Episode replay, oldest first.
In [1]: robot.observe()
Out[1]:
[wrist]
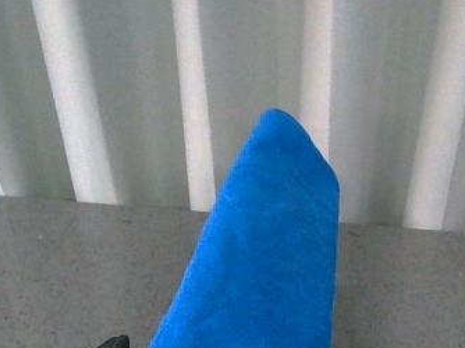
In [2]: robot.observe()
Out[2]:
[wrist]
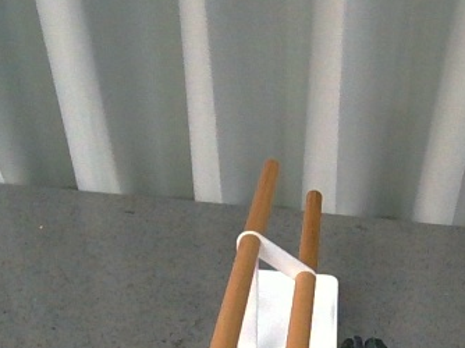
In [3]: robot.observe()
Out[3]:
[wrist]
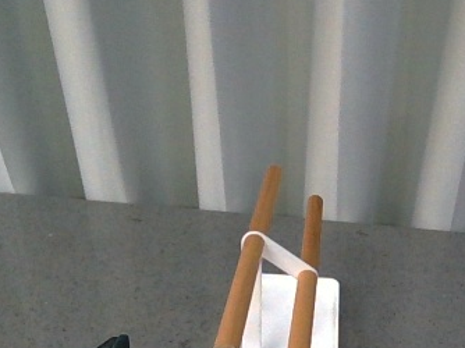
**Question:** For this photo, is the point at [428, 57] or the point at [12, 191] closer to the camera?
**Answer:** The point at [428, 57].

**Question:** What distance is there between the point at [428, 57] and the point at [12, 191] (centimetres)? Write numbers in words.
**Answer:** Fifty-six centimetres.

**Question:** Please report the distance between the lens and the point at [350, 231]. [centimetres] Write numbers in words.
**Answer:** Sixty-nine centimetres.

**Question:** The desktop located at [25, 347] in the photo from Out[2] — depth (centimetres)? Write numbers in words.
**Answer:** Forty-nine centimetres.

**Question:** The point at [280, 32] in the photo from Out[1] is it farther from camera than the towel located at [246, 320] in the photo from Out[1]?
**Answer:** Yes.

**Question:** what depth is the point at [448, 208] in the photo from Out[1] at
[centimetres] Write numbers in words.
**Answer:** Sixty-six centimetres.

